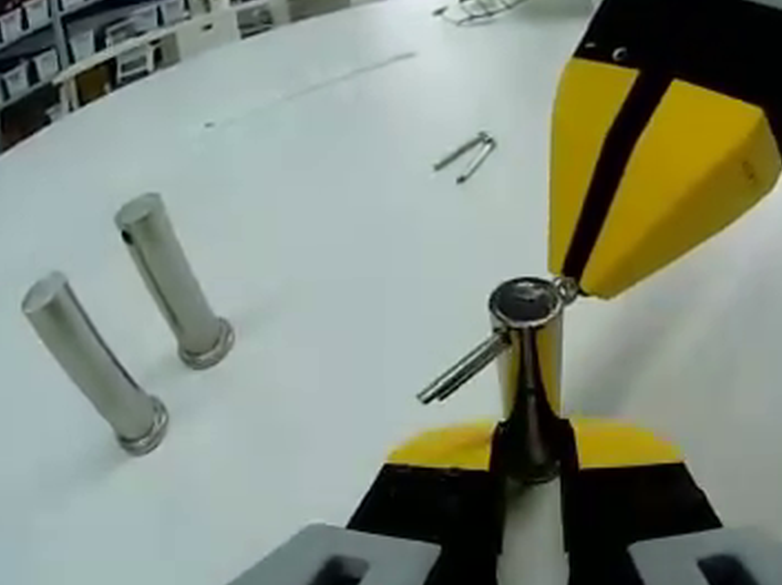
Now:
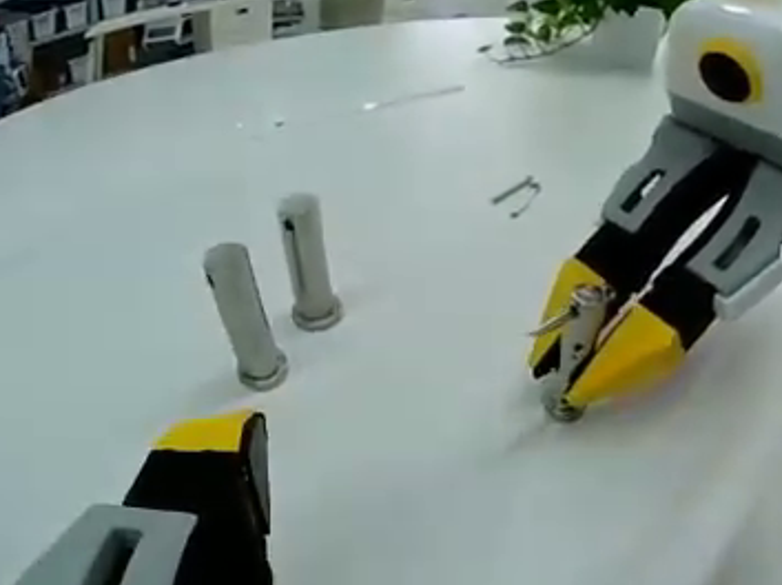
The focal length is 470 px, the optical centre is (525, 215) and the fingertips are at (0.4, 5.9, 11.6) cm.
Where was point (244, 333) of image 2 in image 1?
[94, 385]
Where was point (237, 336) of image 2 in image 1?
[88, 389]
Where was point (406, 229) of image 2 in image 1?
[328, 218]
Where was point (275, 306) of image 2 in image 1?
[156, 346]
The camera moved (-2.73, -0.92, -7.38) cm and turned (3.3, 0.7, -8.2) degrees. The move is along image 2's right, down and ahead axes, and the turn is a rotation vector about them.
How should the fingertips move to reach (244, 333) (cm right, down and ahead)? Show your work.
Same point in image 1: (94, 385)
Lens distortion: too large to triangulate
Depth ≈ 16.1 cm
Right of the camera ≈ -11.3 cm
Down from the camera ≈ 4.8 cm
From the fingertips = (right, down, depth) - fingertips = (-11.3, 4.8, 16.1) - (0.4, 5.9, 11.6) = (-11.7, -1.1, 4.5) cm
Between the fingers? no
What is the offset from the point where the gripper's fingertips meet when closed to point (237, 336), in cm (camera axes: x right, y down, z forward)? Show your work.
Same point in image 1: (88, 389)
Lens distortion: too large to triangulate
Depth ≈ 16.0 cm
Right of the camera ≈ -11.7 cm
Down from the camera ≈ 4.9 cm
From the fingertips = (right, down, depth) - fingertips = (-11.7, 4.9, 16.0) - (0.4, 5.9, 11.6) = (-12.1, -1.0, 4.4) cm
Between the fingers? no
